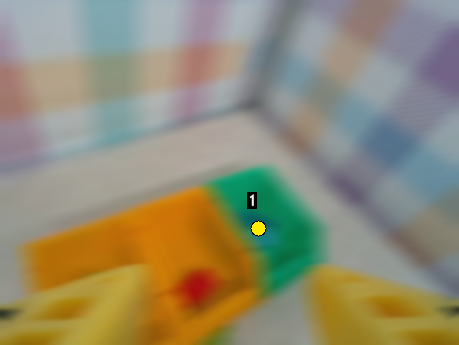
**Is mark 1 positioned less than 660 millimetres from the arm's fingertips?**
Yes.

